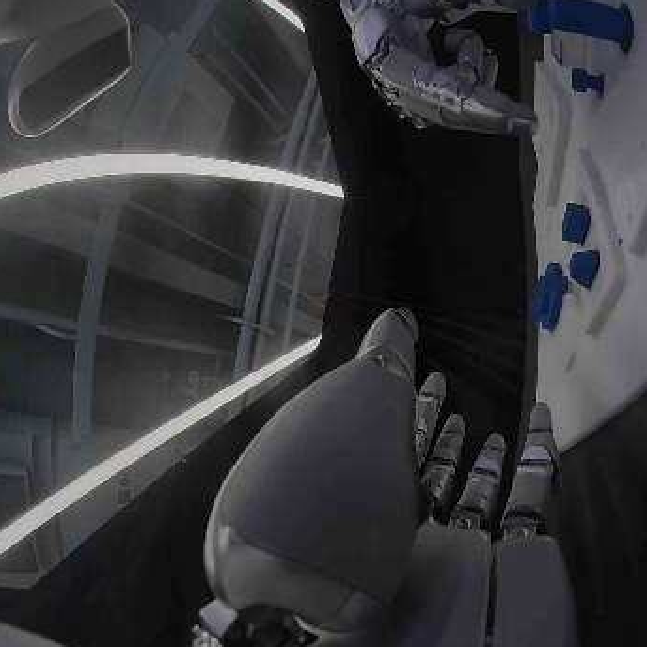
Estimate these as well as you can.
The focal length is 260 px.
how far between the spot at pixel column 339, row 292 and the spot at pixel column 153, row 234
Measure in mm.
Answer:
1542
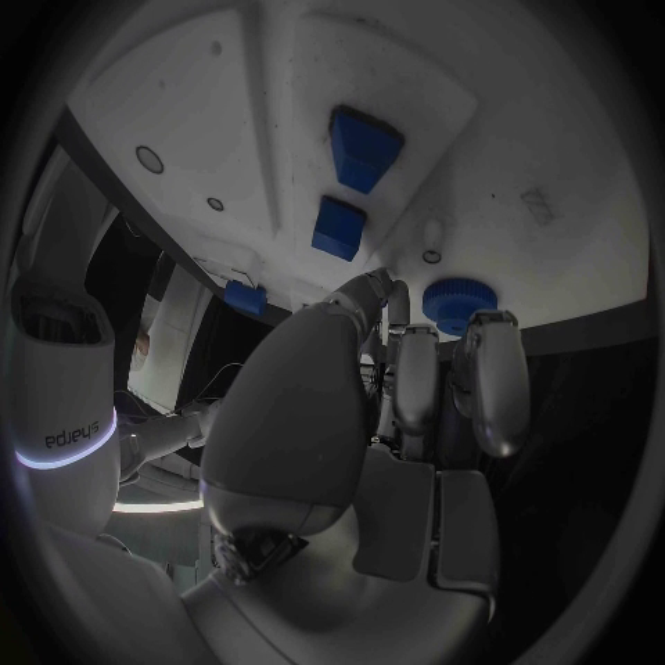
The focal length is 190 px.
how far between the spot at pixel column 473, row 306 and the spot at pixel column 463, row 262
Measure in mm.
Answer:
27
